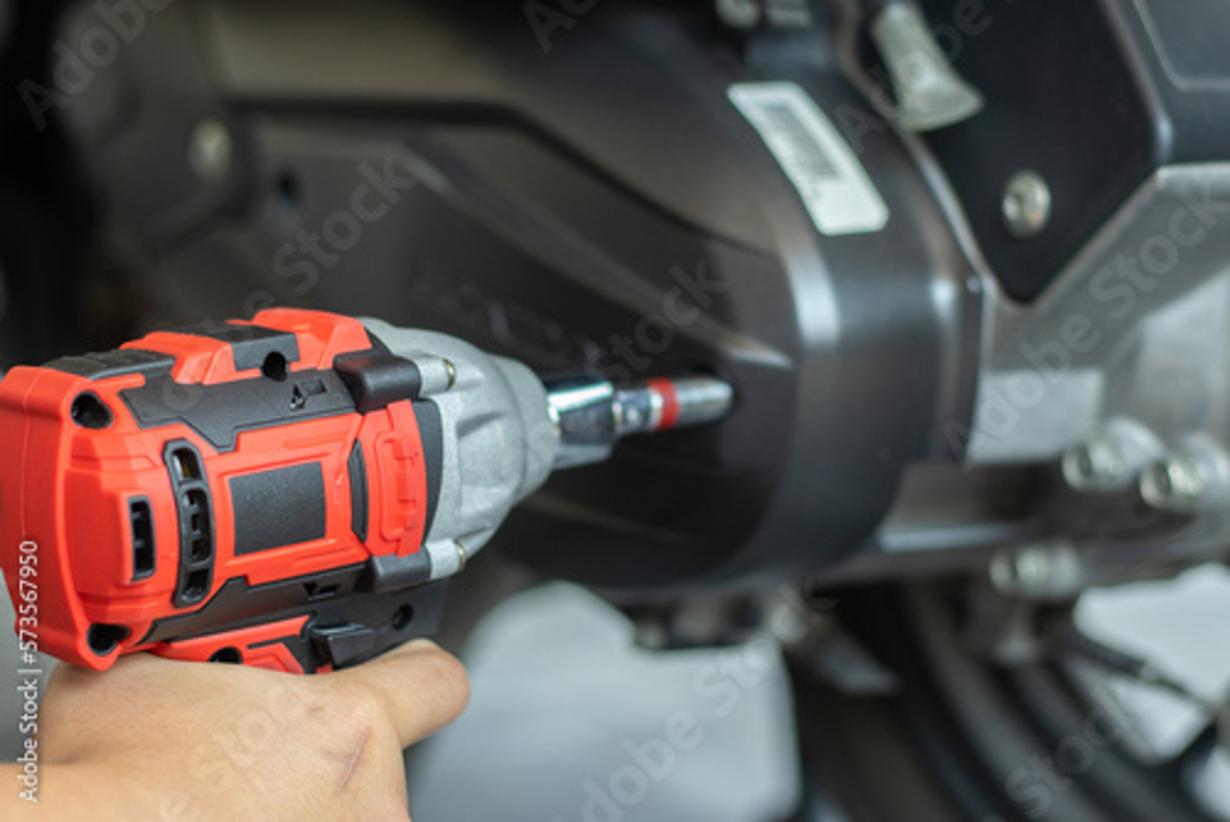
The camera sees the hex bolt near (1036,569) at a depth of 88 centimetres.
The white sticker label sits 78 centimetres from the camera.
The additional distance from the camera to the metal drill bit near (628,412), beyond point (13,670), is 11 centimetres.
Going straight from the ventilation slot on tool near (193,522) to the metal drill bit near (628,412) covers 18 centimetres.
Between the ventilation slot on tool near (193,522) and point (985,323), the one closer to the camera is the ventilation slot on tool near (193,522).
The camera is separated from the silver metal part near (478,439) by 70 centimetres.
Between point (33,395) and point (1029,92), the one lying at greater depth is point (1029,92).
